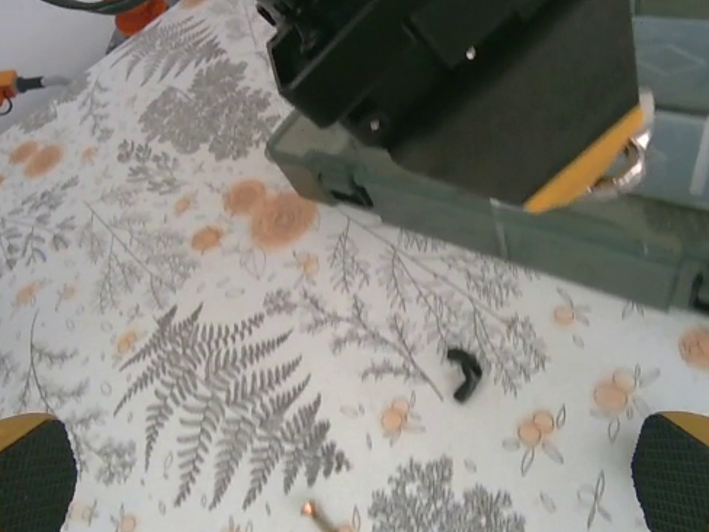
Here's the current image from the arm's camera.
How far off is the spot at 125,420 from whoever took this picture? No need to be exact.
Roughly 321 mm.
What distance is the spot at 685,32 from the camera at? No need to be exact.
Roughly 272 mm.
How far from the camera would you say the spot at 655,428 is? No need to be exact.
Roughly 91 mm.
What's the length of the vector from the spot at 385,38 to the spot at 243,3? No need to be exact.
Roughly 529 mm.
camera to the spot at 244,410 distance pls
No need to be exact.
Roughly 299 mm.
